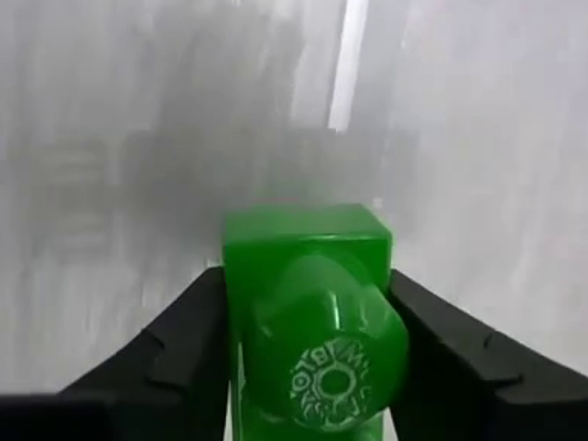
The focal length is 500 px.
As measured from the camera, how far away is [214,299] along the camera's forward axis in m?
0.087

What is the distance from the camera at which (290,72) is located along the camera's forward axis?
122 millimetres

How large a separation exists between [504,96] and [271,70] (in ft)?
0.201

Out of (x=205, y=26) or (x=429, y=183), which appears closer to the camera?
(x=205, y=26)

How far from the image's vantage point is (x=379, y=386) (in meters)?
0.075

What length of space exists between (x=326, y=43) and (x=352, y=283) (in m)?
0.067

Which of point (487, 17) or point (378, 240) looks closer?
point (378, 240)

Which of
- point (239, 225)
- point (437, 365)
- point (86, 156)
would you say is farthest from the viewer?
point (86, 156)

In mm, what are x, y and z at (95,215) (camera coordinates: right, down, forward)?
(-51, -1, 122)

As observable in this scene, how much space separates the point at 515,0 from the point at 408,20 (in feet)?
0.090

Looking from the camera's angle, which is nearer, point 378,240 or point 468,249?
point 378,240

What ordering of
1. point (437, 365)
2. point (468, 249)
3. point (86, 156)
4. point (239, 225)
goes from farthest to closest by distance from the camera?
point (468, 249) → point (86, 156) → point (239, 225) → point (437, 365)

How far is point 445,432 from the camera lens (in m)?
0.072

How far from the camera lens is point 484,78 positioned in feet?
0.430

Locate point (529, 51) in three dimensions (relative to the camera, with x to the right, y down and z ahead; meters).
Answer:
(0.059, -0.043, 0.131)

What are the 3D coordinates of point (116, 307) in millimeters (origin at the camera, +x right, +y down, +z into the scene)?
(-48, 23, 129)

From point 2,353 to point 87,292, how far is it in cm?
3.0

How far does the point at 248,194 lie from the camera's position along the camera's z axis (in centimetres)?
12.8

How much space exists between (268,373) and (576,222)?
0.369 feet

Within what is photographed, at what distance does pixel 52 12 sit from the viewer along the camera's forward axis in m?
0.108

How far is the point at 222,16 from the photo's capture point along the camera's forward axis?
11.5 cm

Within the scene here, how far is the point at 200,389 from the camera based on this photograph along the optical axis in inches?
2.65

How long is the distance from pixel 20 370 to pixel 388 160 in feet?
0.376
